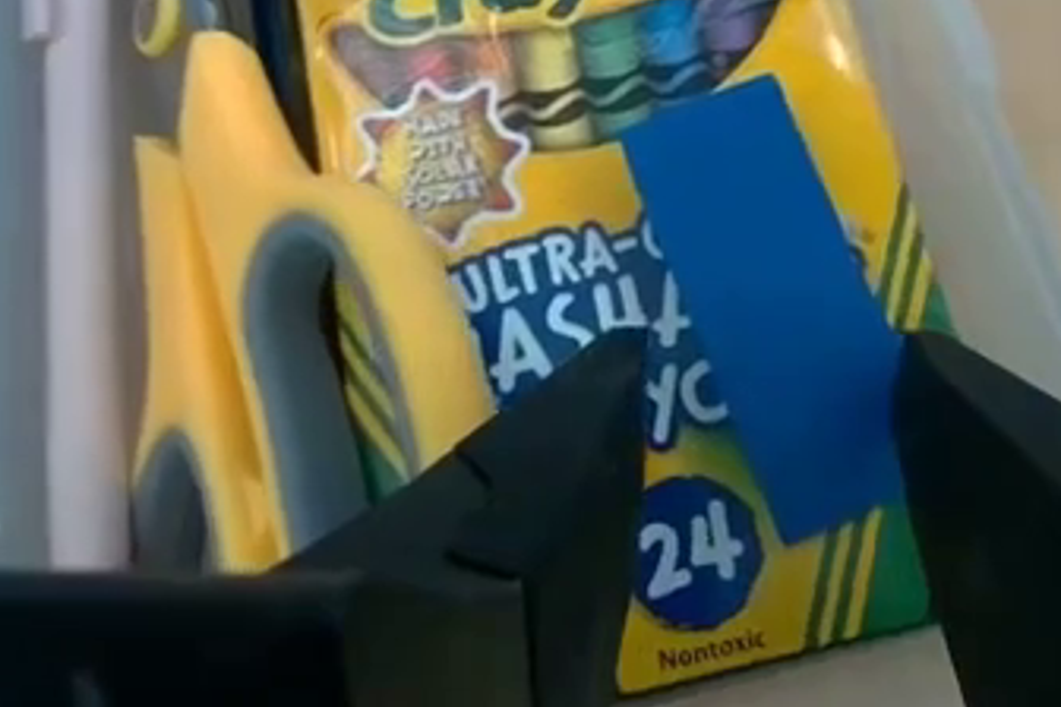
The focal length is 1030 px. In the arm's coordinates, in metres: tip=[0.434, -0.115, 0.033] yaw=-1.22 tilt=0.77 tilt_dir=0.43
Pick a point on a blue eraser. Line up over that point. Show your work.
Blue eraser: pixel (762, 310)
Where the gripper would land: (775, 384)
Offset right in the image: about -0.001 m
Offset up in the image: about 0.004 m
Image right, in the arm's axes = (cos(yaw), sin(yaw)) = (cos(-1.22), sin(-1.22)) = (0.344, -0.939)
Image up, in the arm's axes = (-sin(yaw), cos(yaw)) = (0.939, 0.344)
Move = offset right * image right + offset up * image up = -0.001 * (0.344, -0.939) + 0.004 * (0.939, 0.344) = (0.003, 0.002) m
New position = tip + move = (0.434, -0.115) + (0.003, 0.002) = (0.437, -0.113) m
Distance to move = sqrt(0.003^2 + 0.002^2) = 0.004 m
Already lined up (within 0.02 m)? 0.004 < 0.02, so yes
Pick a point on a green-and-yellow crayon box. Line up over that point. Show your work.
Green-and-yellow crayon box: pixel (516, 39)
Where the gripper would land: (775, 384)
Offset right in the image: about -0.028 m
Offset up in the image: about 0.038 m
Image right, in the arm's axes = (cos(yaw), sin(yaw)) = (cos(-1.22), sin(-1.22)) = (0.344, -0.939)
Image up, in the arm's axes = (-sin(yaw), cos(yaw)) = (0.939, 0.344)
Move = offset right * image right + offset up * image up = -0.028 * (0.344, -0.939) + 0.038 * (0.939, 0.344) = (0.026, 0.039) m
New position = tip + move = (0.434, -0.115) + (0.026, 0.039) = (0.460, -0.076) m
Distance to move = sqrt(0.026^2 + 0.039^2) = 0.047 m
Already lined up (within 0.02 m)? 0.047 >= 0.02, so no
